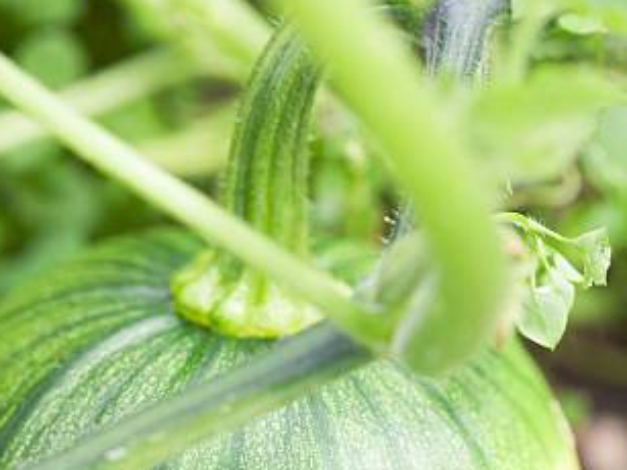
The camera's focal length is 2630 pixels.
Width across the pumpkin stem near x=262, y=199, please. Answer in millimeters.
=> 28
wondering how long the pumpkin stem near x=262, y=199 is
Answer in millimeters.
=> 103
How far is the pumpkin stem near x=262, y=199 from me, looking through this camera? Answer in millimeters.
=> 883
